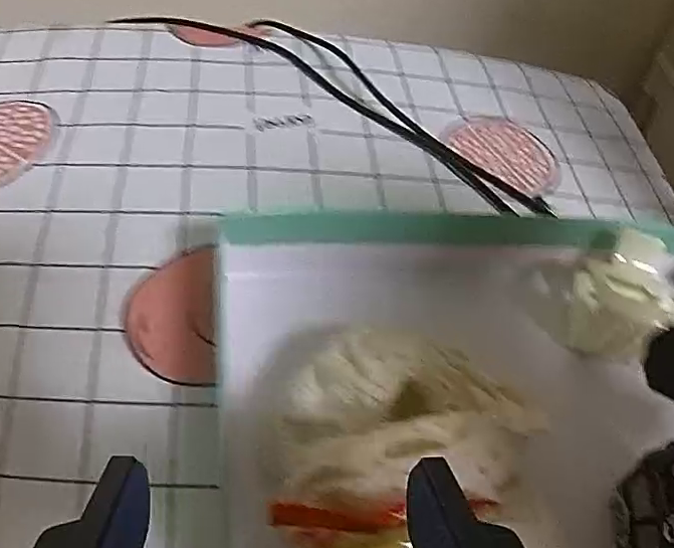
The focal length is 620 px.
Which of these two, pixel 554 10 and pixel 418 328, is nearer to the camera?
pixel 418 328

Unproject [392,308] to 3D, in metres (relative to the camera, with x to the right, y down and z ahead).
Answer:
(0.021, 0.013, 0.235)

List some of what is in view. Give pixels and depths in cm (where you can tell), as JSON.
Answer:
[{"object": "cream crochet scrunchie", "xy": [397, 416]}, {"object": "black toy car", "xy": [665, 530], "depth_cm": 16.8}, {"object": "teal-rimmed white box", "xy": [428, 226], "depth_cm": 23.5}]

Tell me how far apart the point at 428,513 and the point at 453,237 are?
6.09 inches

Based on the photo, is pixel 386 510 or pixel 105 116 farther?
pixel 105 116

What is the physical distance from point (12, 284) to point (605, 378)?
0.240m

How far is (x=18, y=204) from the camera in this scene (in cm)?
24.0

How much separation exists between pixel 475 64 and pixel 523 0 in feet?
0.343

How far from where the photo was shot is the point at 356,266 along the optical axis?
0.239 meters

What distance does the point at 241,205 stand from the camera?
0.856ft

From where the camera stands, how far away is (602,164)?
0.335 m

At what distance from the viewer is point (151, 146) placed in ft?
0.901

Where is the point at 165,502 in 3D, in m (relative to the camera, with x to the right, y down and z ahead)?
(-0.053, 0.072, 0.179)

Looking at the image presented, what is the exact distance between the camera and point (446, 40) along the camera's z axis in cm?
44.3

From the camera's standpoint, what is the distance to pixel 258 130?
0.294 meters

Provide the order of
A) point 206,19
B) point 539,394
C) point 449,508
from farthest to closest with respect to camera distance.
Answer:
point 206,19 > point 539,394 > point 449,508

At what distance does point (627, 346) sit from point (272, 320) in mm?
141

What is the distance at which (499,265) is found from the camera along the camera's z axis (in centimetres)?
25.3
